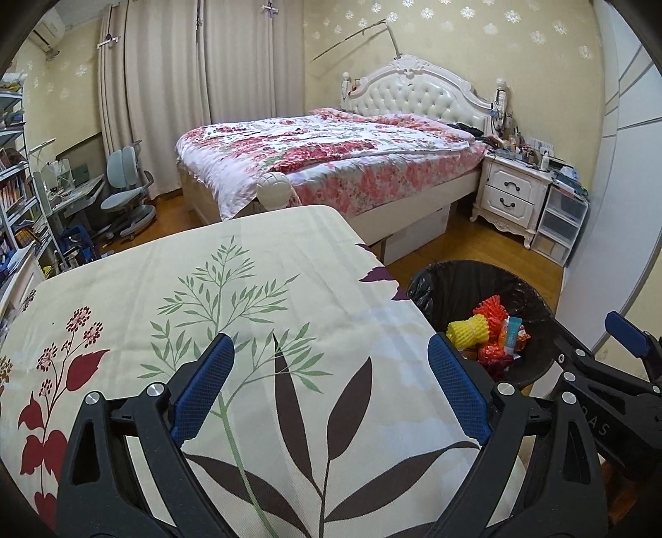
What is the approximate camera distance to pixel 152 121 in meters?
1.812

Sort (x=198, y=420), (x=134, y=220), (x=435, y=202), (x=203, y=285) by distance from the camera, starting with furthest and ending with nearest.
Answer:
1. (x=134, y=220)
2. (x=435, y=202)
3. (x=203, y=285)
4. (x=198, y=420)

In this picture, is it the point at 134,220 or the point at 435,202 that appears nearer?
the point at 435,202

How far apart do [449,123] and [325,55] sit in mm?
2016

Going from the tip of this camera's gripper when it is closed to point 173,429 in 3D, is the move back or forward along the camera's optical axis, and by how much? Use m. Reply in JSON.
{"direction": "back", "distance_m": 0.075}

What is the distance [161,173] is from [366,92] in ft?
7.924

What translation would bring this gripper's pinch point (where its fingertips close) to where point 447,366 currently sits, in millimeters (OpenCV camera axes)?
(48, 6, -38)

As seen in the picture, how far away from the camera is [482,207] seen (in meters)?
1.639

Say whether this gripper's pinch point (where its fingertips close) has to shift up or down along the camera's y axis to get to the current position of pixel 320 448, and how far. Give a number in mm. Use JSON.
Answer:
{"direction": "down", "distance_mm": 92}

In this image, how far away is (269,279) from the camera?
0.958ft

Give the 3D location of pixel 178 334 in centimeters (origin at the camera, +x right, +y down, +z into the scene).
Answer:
(-15.8, 6.9, 22.1)

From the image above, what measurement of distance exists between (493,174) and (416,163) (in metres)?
0.925

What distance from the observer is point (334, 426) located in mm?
161

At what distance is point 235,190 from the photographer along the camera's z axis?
2.135ft

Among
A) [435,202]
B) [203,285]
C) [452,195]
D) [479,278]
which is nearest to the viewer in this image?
[203,285]

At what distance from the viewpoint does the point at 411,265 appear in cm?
134.5

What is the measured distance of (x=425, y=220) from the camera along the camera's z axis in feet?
4.464

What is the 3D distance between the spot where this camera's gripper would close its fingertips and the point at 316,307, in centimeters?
12.7

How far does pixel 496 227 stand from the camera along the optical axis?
1617 mm

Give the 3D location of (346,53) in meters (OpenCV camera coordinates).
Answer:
(0.168, -2.579, 2.270)

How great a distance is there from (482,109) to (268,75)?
93.63 inches

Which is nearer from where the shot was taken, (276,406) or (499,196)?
(276,406)

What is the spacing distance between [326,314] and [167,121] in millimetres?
2860

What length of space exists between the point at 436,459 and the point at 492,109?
2.286 m

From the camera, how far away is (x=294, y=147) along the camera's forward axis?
824mm

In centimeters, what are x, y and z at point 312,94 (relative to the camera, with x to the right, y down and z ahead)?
(-26.8, -232.6, 286.7)

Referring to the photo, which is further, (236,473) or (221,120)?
(221,120)
